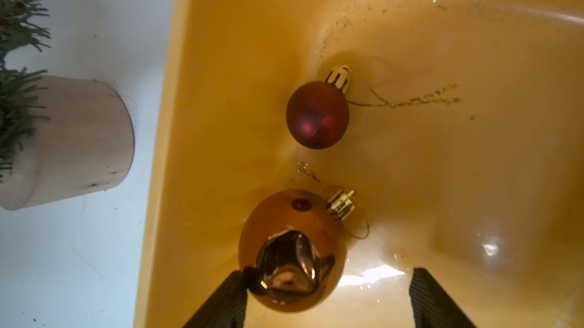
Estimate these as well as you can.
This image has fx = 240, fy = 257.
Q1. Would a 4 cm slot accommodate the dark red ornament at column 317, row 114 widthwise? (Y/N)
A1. Y.

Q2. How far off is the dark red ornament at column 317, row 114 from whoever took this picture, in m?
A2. Estimated at 0.100 m.

